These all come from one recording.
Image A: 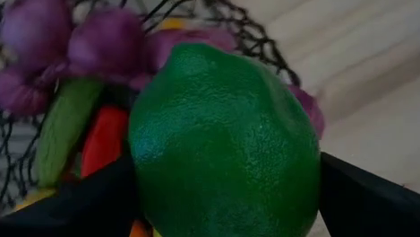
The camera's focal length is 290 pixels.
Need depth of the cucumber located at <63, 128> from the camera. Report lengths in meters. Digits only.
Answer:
0.249
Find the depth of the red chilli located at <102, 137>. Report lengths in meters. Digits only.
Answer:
0.249
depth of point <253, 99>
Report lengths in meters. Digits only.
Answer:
0.085
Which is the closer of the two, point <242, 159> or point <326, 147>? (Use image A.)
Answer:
point <242, 159>
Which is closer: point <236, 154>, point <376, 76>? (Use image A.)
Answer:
point <236, 154>
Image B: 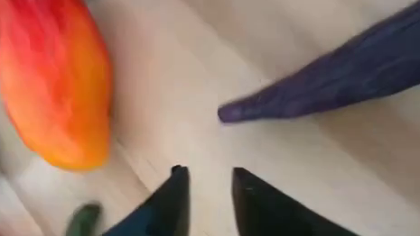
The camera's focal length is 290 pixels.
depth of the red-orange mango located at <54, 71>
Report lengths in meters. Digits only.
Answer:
0.160
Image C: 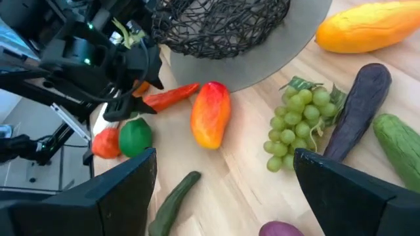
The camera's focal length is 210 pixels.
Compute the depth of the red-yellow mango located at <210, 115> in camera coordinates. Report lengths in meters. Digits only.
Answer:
0.339
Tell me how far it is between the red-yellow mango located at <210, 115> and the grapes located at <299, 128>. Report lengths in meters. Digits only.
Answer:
0.134
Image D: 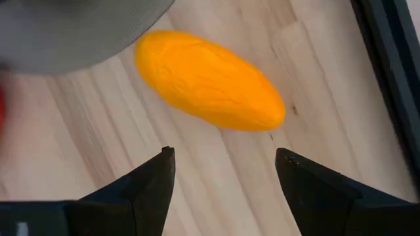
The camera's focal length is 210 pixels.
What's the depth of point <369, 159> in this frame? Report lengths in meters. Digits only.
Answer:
0.174
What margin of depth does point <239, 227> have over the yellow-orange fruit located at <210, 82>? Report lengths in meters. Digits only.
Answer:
0.068
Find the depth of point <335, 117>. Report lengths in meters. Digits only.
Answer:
0.173
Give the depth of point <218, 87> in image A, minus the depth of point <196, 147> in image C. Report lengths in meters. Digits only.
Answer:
-0.310
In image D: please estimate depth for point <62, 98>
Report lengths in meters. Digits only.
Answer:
0.210
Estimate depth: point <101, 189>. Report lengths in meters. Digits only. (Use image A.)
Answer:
0.073
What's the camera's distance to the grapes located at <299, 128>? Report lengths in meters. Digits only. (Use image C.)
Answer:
0.263
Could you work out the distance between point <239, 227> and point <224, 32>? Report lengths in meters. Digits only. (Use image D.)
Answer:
0.177
